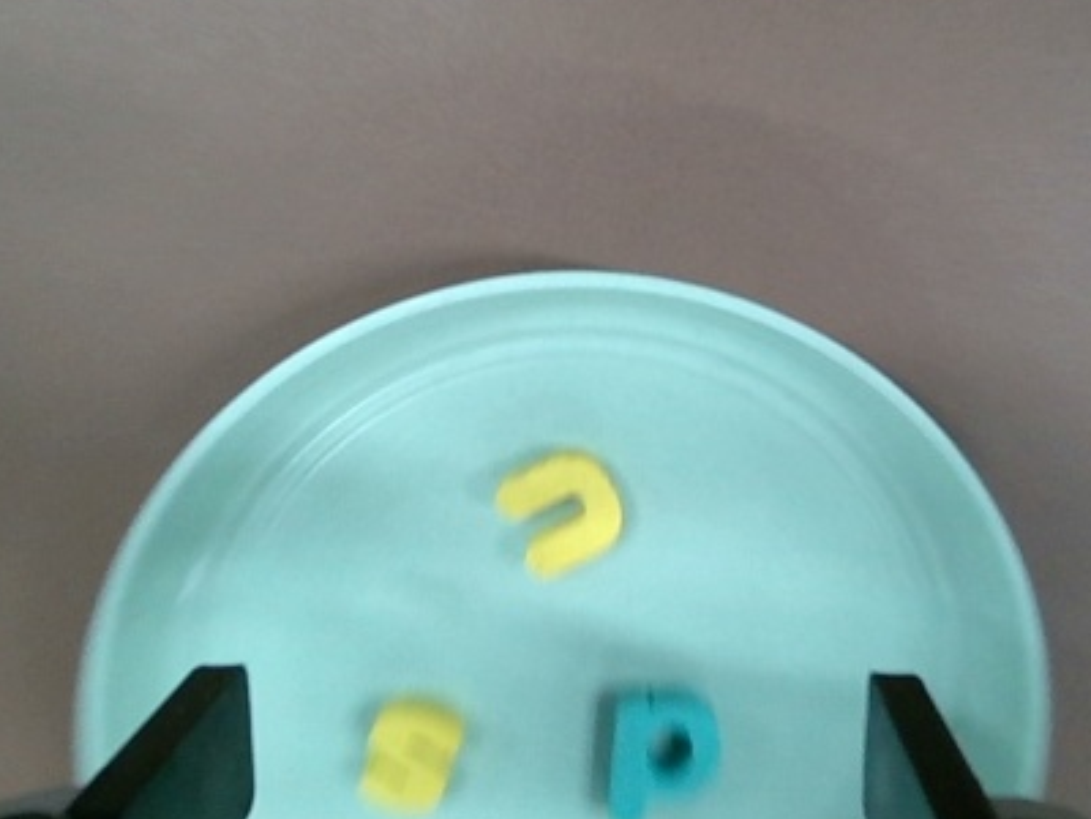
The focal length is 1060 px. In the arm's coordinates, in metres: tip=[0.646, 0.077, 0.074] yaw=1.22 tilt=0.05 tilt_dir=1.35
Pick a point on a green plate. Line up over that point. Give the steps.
Green plate: at (814, 541)
Going straight down, the gripper lands at: (568, 550)
Error right in the image ≈ 0.054 m
Error up in the image ≈ 0.000 m
Image right, in the arm's axes = (cos(yaw), sin(yaw)) = (cos(1.22), sin(1.22)) = (0.344, 0.939)
Image up, in the arm's axes = (-sin(yaw), cos(yaw)) = (-0.939, 0.344)
Move = error right * image right + error up * image up = 0.054 * (0.344, 0.939) + 0.000 * (-0.939, 0.344) = (0.019, 0.051) m
Goal = tip + move = (0.646, 0.077) + (0.019, 0.051) = (0.665, 0.128) m
Length of the move = sqrt(0.019^2 + 0.051^2) = 0.054 m
Lined up before moving (within 0.02 m)? 0.054 >= 0.02, so no
